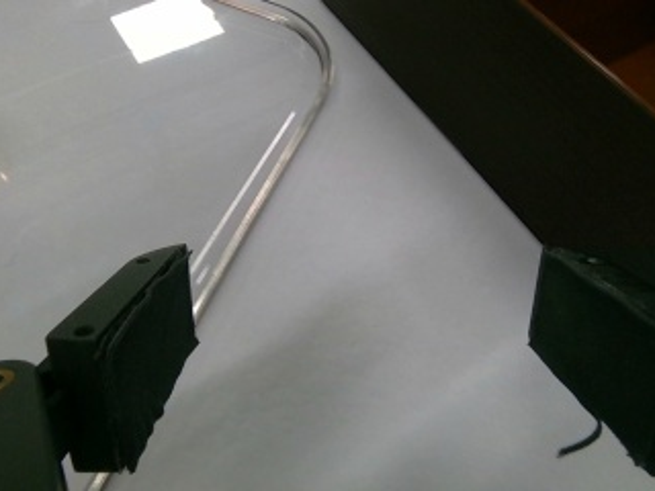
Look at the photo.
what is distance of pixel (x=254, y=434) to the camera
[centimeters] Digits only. 13.2
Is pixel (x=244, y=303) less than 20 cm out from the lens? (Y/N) Y
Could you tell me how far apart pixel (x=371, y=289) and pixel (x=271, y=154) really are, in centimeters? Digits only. 6.6
